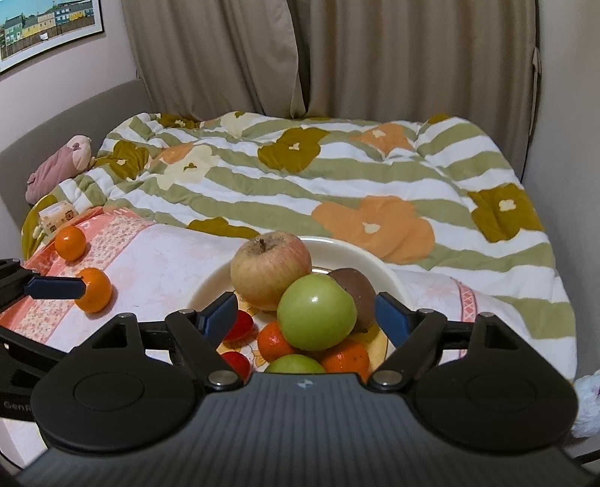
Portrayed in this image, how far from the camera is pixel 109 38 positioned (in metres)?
1.100

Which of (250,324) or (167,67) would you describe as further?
(167,67)

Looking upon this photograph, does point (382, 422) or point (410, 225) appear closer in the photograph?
point (382, 422)

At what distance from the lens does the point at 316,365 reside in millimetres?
170

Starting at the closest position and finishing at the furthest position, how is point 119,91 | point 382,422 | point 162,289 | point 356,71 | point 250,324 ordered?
point 382,422
point 250,324
point 162,289
point 356,71
point 119,91

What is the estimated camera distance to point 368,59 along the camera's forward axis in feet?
3.379

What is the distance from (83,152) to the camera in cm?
91.5

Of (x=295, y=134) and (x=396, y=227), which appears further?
(x=295, y=134)

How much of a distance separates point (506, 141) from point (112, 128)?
6.607 feet

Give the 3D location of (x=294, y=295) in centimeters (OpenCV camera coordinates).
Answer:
(-0.6, 4.5, 19.1)

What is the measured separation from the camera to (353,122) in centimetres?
117.5

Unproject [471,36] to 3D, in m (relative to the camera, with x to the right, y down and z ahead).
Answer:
(0.695, -0.800, 0.785)

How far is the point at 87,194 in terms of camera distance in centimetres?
87.4

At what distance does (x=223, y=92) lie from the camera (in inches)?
52.56

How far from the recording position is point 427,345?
71 mm

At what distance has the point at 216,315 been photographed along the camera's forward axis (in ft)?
0.354

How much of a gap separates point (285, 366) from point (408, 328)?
0.102 m

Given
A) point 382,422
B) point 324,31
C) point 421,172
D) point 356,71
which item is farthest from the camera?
point 356,71

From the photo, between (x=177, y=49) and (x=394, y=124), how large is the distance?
4.138 ft

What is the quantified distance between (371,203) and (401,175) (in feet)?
0.419

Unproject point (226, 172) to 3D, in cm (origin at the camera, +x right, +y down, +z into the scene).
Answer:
(-25.3, -19.1, 88.7)

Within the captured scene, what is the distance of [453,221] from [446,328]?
57.1 centimetres

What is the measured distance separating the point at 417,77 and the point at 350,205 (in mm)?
774
